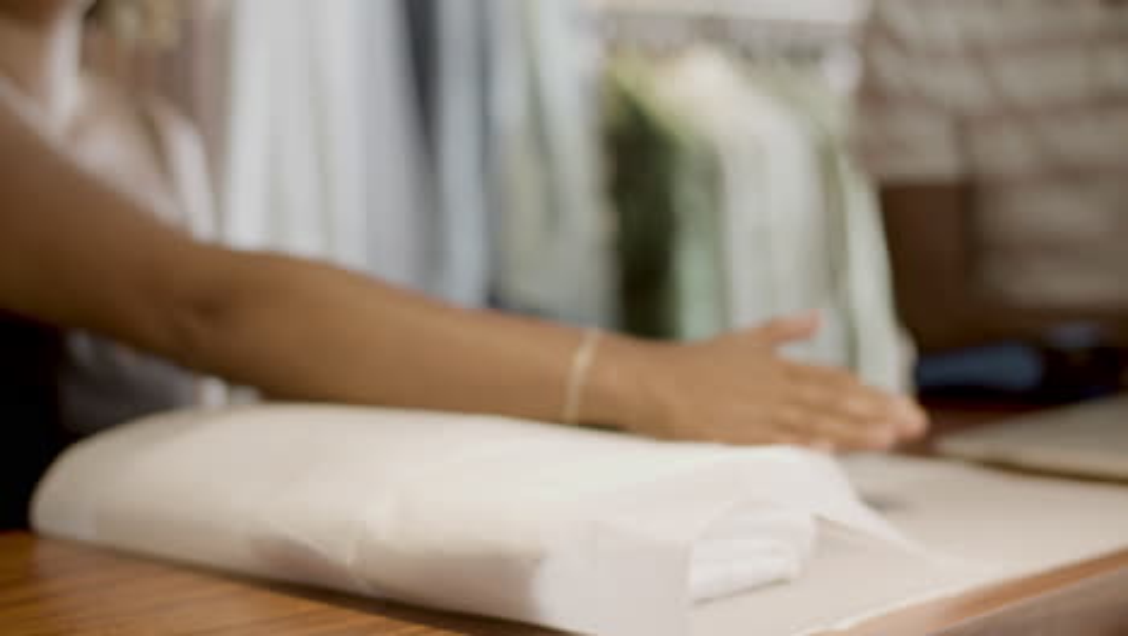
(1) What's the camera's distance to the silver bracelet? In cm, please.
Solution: 128 centimeters
